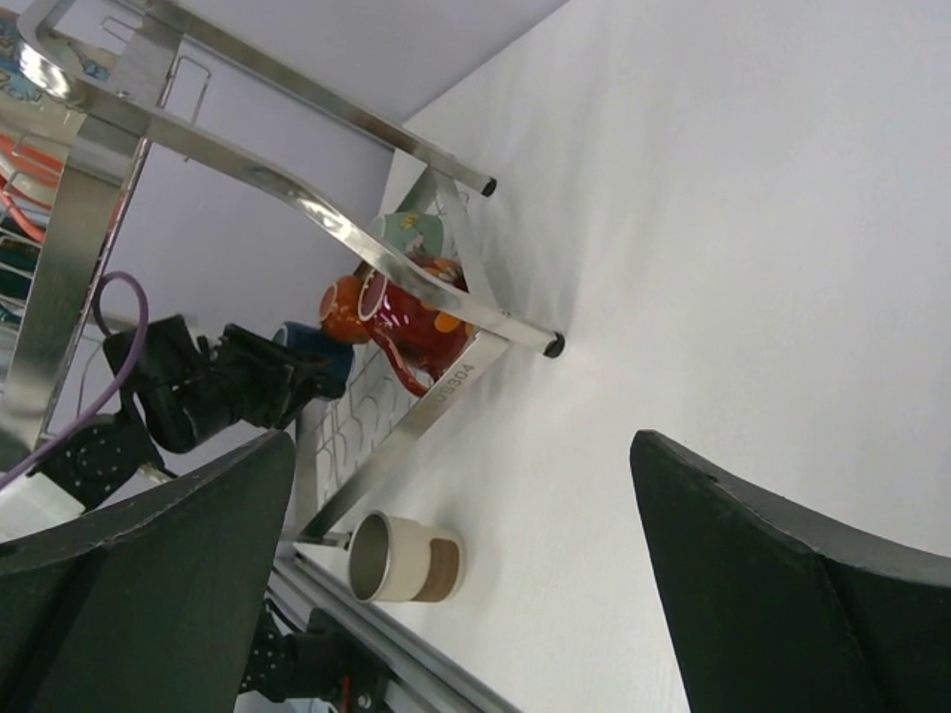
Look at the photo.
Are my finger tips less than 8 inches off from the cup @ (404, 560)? Nope.
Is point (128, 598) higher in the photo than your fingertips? Nope.
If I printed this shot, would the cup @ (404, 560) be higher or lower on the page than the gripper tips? Lower.
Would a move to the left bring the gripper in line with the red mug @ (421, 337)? Yep.
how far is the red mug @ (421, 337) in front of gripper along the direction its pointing 27.1 centimeters.
